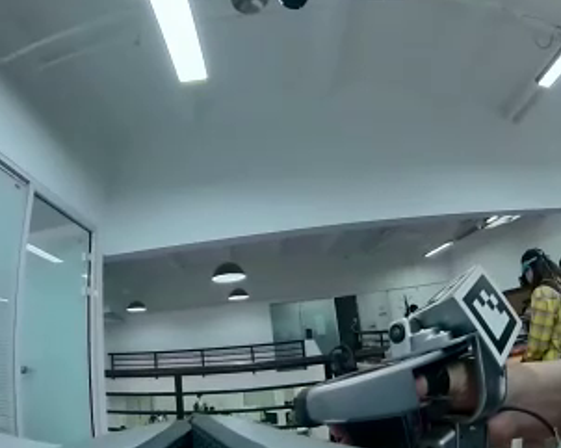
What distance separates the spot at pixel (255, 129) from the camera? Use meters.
~3.131 m
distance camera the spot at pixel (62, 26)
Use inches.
~60.2 in
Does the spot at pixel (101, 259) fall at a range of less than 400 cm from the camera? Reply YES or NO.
YES
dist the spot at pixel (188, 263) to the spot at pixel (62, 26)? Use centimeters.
~408.6 cm
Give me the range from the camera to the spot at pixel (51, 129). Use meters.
~1.804 m
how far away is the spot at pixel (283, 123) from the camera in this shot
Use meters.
~3.187 m
